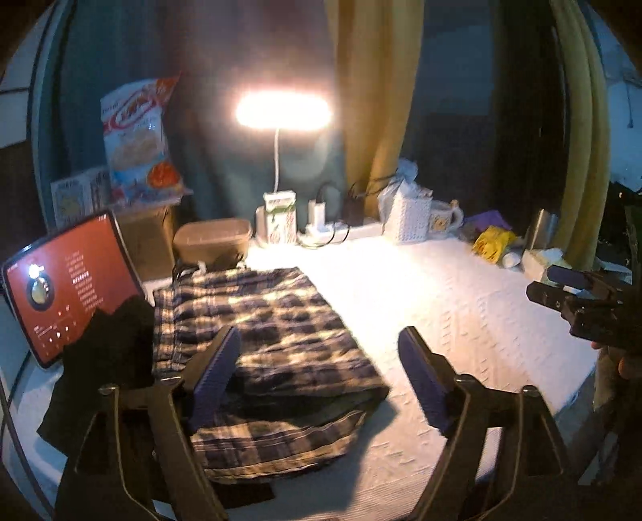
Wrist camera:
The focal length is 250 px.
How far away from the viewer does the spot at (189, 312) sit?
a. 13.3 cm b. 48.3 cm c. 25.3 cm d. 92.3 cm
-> c
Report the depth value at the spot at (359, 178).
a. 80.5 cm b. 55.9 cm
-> b
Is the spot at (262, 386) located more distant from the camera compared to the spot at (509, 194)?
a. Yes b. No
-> b
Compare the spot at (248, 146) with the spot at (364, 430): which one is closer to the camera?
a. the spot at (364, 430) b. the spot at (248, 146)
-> a
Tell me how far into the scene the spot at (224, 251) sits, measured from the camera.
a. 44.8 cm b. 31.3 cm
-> a
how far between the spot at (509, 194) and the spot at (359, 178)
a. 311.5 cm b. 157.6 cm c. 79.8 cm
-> c
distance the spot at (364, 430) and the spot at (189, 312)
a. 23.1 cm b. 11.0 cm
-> a
